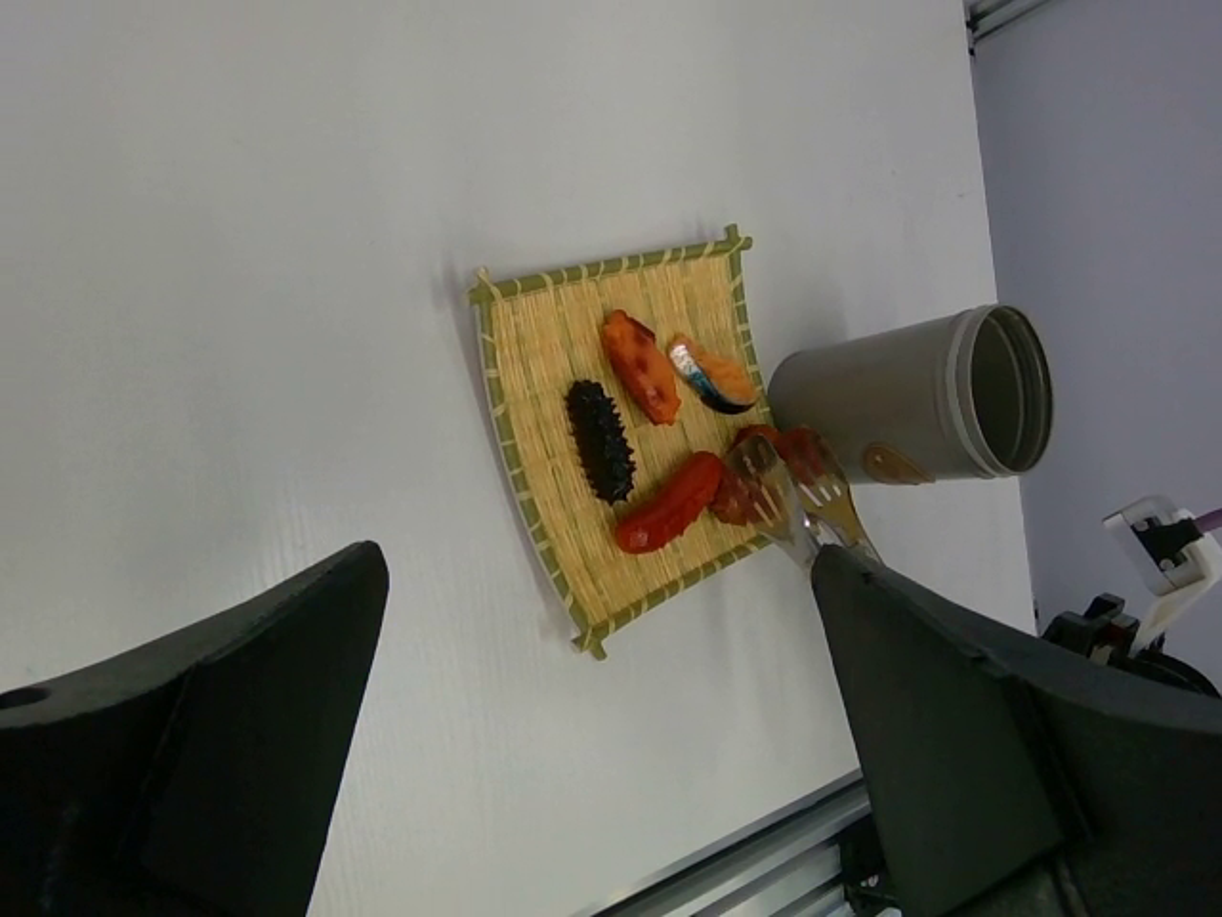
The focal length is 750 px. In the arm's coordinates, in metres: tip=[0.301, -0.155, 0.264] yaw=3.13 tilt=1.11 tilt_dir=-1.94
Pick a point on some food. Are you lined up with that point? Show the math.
Food: pixel (634, 354)
Spot straight below the gripper: (302, 557)
Offset right in the picture ~ 0.177 m
Offset up in the picture ~ 0.124 m
Picture right, in the arm's axes = (cos(yaw), sin(yaw)) = (cos(3.13), sin(3.13)) = (-1.000, 0.012)
Picture up, in the arm's axes = (-sin(yaw), cos(yaw)) = (-0.012, -1.000)
Move = offset right * picture right + offset up * picture up = 0.177 * (-1.000, 0.012) + 0.124 * (-0.012, -1.000) = (-0.178, -0.122) m
Target = tip + move = (0.301, -0.155) + (-0.178, -0.122) = (0.123, -0.277) m
Distance to move = sqrt((-0.178)**2 + (-0.122)**2) = 0.216 m
Lined up (within 0.02 m)? 0.216 >= 0.02, so no
